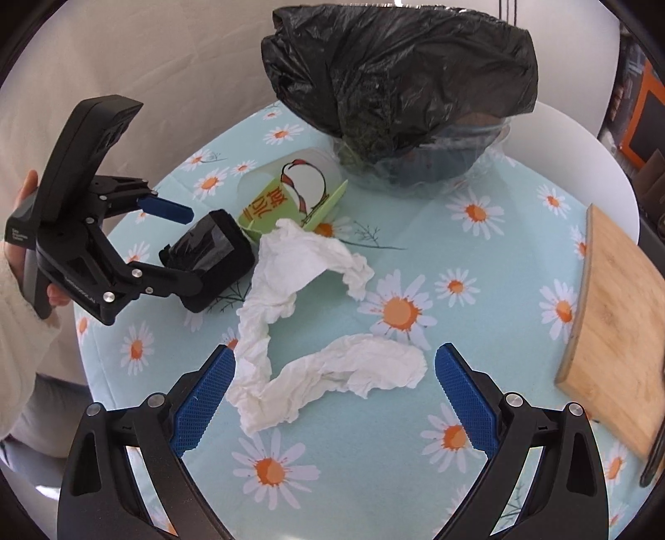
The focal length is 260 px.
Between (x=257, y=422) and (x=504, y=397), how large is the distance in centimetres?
14.7

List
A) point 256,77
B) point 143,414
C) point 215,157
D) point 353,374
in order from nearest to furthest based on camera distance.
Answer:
point 143,414 → point 353,374 → point 215,157 → point 256,77

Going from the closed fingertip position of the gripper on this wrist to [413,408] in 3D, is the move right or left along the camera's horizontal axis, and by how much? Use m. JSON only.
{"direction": "right", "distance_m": 0.055}

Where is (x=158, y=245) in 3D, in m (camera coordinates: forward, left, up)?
(0.275, 0.223, 0.040)

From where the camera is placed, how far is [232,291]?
0.726ft

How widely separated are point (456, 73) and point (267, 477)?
0.978 feet

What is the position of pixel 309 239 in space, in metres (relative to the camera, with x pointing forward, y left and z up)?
(0.181, 0.015, 0.026)

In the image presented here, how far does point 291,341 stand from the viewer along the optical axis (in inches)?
7.49

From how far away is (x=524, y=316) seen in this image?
0.166 m

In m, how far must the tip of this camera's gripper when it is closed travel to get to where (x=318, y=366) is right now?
0.033

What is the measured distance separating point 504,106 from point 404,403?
219 mm

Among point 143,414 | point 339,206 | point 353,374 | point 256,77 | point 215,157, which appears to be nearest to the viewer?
point 143,414

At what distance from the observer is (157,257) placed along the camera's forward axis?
0.865 feet

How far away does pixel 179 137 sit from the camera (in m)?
0.501

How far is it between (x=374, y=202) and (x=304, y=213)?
0.292 feet

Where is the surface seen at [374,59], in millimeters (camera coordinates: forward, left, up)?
(115, -27, 135)

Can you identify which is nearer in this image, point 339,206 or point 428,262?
point 428,262

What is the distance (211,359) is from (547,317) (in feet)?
0.802

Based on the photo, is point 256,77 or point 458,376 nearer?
point 458,376

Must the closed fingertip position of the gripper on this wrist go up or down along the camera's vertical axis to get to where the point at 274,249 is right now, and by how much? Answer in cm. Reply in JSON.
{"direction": "up", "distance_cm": 5.6}

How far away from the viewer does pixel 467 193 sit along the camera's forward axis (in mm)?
238

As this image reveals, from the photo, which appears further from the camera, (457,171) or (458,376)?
(457,171)

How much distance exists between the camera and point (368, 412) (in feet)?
0.511

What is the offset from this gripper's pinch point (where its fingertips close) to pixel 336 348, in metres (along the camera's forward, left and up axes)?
(0.033, -0.002, -0.010)

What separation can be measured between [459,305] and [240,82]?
742mm

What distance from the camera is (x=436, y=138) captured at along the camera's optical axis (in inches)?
6.09

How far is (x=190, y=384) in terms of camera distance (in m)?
0.075
